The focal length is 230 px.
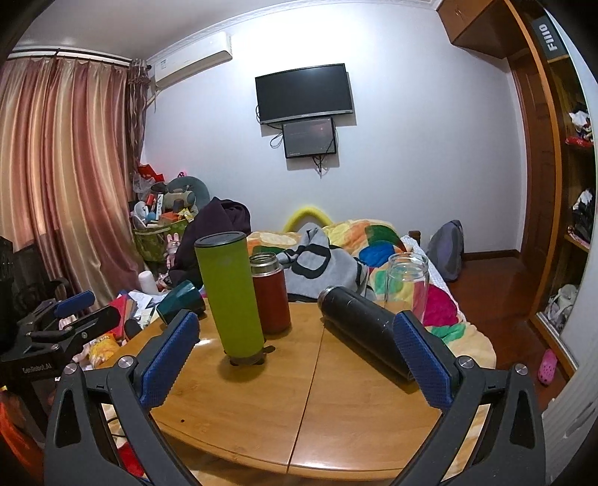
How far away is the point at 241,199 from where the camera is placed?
77.59 inches

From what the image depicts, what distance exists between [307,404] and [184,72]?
2546 mm

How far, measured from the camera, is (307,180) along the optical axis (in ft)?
5.929

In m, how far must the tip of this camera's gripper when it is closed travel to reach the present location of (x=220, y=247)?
0.145

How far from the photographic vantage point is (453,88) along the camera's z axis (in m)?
1.227

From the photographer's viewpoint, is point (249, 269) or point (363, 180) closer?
point (249, 269)

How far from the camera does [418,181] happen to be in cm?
161.2

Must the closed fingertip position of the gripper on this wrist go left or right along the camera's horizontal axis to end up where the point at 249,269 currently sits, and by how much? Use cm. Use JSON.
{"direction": "left", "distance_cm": 5.5}

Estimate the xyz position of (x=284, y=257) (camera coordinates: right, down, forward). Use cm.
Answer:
(-3.0, 2.9, 76.0)

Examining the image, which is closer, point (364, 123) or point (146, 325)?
point (146, 325)

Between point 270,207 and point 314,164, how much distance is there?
51.5 cm

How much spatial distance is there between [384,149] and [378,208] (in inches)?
18.90

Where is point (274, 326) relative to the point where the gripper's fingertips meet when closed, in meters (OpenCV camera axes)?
(-0.032, 0.090, 0.231)

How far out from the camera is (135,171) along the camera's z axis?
1823 mm

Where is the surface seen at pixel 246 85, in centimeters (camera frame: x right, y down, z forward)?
(-40.6, -139.0, 158.8)

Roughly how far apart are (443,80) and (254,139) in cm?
173.0

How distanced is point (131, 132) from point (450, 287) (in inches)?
123.46

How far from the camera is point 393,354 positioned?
0.759 feet

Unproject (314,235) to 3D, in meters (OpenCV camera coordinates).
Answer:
(0.069, -0.044, 0.789)

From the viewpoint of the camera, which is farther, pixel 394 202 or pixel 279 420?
pixel 394 202

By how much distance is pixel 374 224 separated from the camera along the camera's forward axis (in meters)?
1.014

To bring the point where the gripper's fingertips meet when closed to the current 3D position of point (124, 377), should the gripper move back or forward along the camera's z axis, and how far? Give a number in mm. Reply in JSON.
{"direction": "back", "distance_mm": 75}

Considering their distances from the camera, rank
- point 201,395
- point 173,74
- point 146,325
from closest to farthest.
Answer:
1. point 201,395
2. point 146,325
3. point 173,74

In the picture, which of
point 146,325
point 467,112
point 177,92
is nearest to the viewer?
point 146,325

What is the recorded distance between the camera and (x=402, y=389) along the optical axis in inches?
8.55

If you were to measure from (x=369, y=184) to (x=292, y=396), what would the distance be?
68.22 inches

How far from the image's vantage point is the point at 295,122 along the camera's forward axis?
5.216 ft
